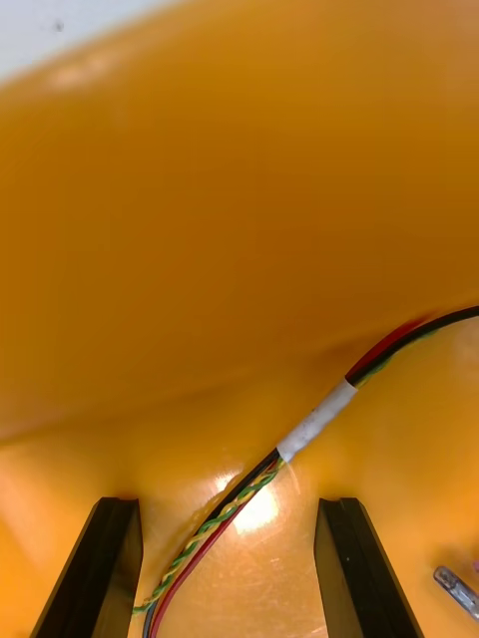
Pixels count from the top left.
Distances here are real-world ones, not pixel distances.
A straight line from the spot at pixel x=207, y=363 to the spot at pixel x=300, y=202 would be 0.041 m long.
Measured from the camera, the spot at pixel x=32, y=373 is 0.094 m away.
In this image, the depth of the spot at pixel x=300, y=202 is roughly 0.081 m.
A string stretched from the spot at pixel x=112, y=320 to the spot at pixel x=444, y=169 would measure 0.077 m.
The z-distance from the camera to the spot at pixel x=444, y=169 is 0.078 m.
